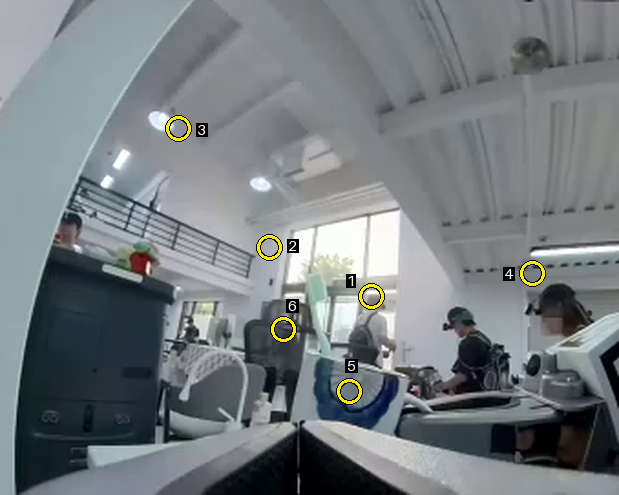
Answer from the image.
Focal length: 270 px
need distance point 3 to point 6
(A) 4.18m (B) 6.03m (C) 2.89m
(B) 6.03m
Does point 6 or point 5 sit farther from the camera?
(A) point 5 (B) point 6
(B) point 6
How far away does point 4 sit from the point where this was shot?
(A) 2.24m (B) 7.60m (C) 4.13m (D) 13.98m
(C) 4.13m
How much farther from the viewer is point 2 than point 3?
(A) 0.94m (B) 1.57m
(B) 1.57m
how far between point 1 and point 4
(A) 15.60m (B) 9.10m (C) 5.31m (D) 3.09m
(D) 3.09m
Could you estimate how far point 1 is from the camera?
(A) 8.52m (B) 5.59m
(B) 5.59m
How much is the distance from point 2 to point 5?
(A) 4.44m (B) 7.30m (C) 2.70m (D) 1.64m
(B) 7.30m
